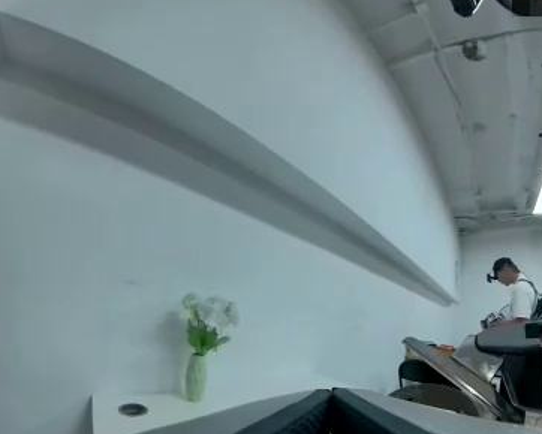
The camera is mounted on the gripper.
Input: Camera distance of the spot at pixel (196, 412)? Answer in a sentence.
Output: Relative to the camera, the spot at pixel (196, 412) sits at a depth of 0.43 m.
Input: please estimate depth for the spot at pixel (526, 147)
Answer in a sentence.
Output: The distance from the camera to the spot at pixel (526, 147) comes out to 1.88 m.
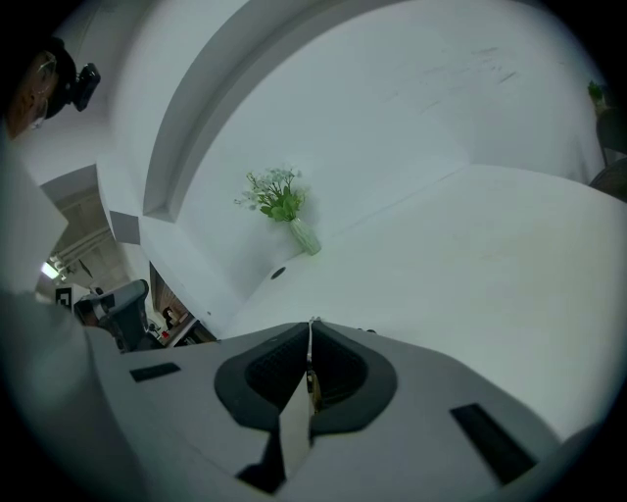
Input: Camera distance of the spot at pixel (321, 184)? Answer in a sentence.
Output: Relative to the camera, the spot at pixel (321, 184) sits at a depth of 0.43 m.
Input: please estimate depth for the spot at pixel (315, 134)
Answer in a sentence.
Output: The distance from the camera to the spot at pixel (315, 134) comes out to 0.36 m.
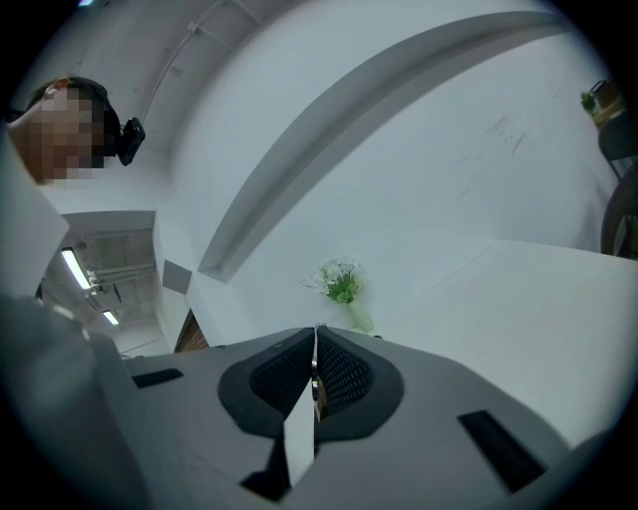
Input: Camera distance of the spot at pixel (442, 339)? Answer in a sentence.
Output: Relative to the camera, the spot at pixel (442, 339) sits at a depth of 0.34 m.
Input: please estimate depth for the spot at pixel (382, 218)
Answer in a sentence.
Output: The distance from the camera to the spot at pixel (382, 218) comes out to 0.49 m.
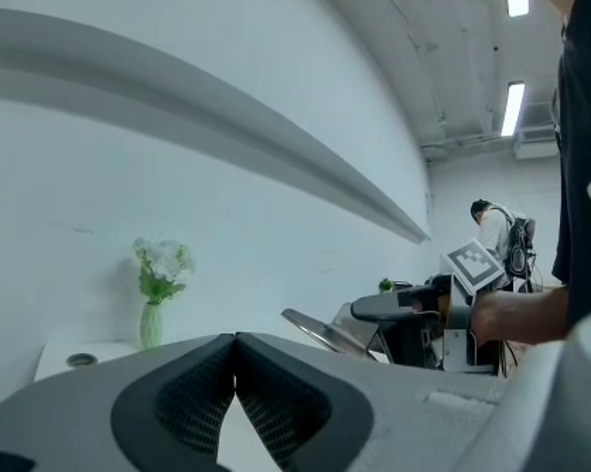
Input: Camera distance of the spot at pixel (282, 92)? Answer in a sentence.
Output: Relative to the camera, the spot at pixel (282, 92) sits at a depth of 0.68 m.
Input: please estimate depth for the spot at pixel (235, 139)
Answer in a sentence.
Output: The distance from the camera to the spot at pixel (235, 139) comes out to 0.71 m.
